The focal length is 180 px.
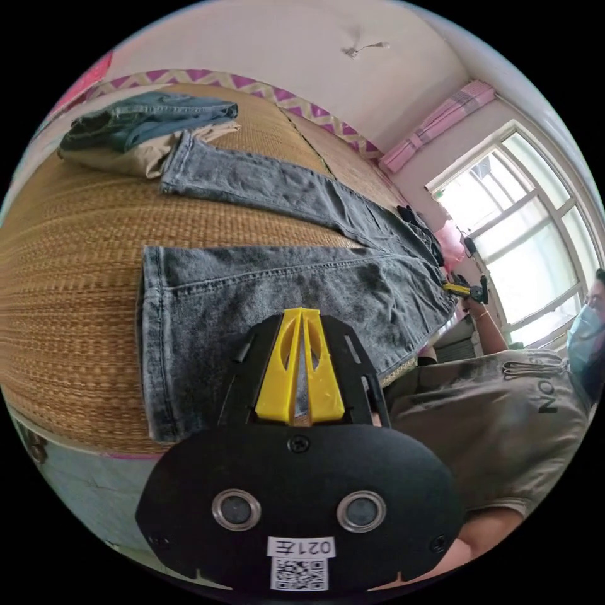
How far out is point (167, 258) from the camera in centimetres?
26.9

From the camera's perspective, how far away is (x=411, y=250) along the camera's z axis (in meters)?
1.073

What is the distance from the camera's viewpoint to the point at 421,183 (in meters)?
2.314

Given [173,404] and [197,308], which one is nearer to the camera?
[173,404]

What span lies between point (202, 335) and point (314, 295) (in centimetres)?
24.6

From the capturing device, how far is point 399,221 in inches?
44.67

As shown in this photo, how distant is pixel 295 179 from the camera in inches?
24.11

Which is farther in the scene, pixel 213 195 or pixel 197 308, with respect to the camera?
pixel 213 195

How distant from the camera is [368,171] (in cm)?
177.0

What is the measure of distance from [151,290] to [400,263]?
2.944 ft

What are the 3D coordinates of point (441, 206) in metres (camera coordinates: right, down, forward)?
(2.326, -1.725, 2.187)

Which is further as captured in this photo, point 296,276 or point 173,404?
point 296,276

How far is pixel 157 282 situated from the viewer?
0.249 m

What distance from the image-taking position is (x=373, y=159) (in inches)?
107.56

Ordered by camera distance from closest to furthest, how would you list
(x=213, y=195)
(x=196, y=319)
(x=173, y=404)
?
(x=173, y=404)
(x=196, y=319)
(x=213, y=195)

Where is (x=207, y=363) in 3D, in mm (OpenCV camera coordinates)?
(-149, 85, 243)

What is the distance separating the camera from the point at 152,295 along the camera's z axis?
0.235 metres

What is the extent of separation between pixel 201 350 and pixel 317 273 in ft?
1.015

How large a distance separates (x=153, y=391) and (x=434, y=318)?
1.089 meters

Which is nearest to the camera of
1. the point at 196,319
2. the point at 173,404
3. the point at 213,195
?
the point at 173,404

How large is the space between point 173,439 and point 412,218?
2009 millimetres

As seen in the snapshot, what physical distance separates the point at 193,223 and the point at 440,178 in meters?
3.748

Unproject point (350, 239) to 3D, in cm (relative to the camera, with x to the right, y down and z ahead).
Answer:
(18.0, -26.9, 66.2)
